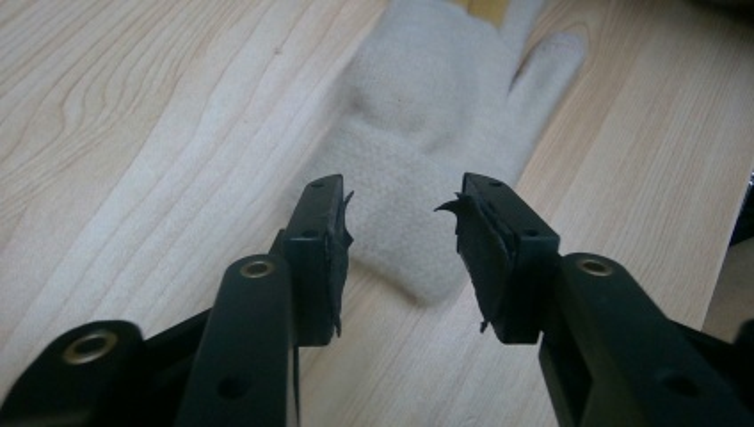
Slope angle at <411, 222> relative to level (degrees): 12°
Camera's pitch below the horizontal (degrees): 70°
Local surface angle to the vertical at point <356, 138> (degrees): 66°
